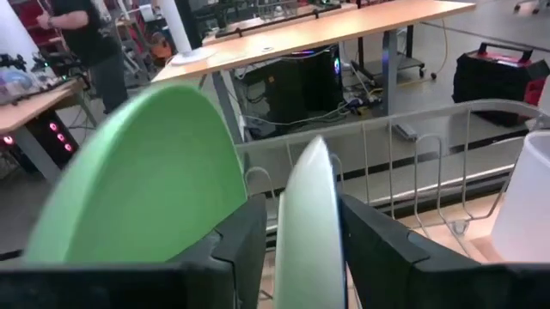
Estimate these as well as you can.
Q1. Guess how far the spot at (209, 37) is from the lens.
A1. 2.22 m

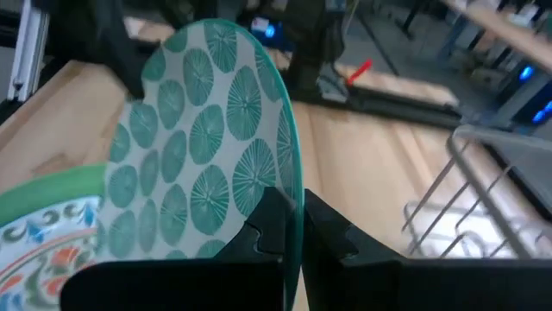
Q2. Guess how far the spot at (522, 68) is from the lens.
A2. 2.83 m

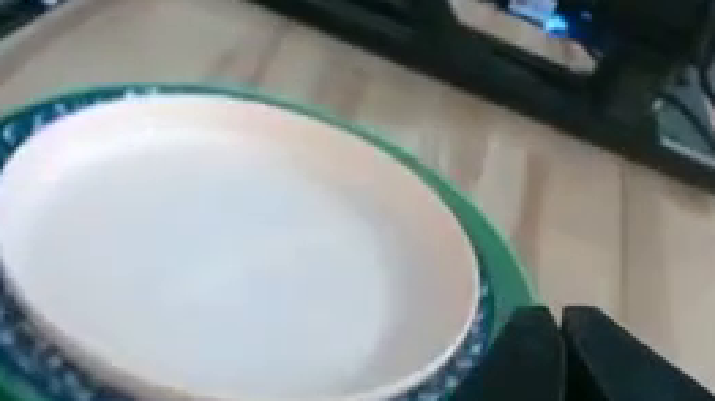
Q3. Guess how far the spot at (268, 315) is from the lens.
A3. 0.33 m

